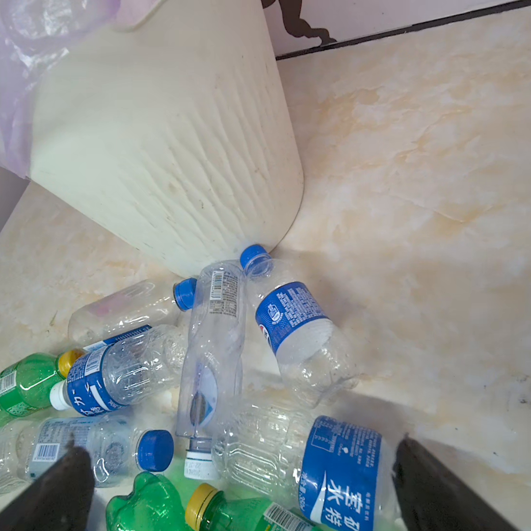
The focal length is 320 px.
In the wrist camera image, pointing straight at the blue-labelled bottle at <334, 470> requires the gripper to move down.
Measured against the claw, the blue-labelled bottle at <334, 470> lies right.
